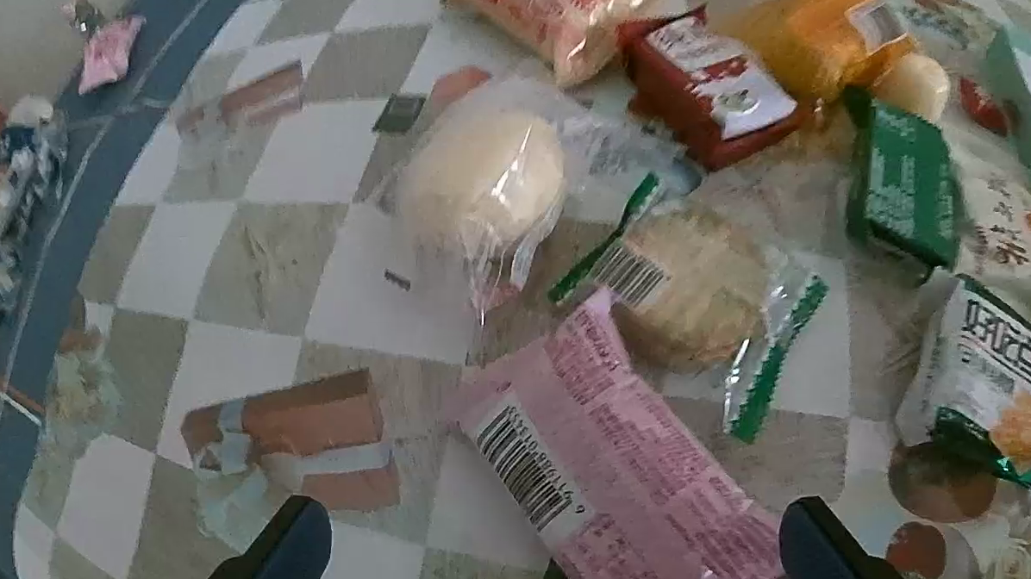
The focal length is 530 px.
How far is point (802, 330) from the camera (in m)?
0.171
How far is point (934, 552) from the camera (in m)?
0.139
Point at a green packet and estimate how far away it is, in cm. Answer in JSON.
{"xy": [902, 206], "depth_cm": 15.6}
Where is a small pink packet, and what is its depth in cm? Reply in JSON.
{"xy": [643, 520], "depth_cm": 11.8}
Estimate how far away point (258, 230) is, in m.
0.207
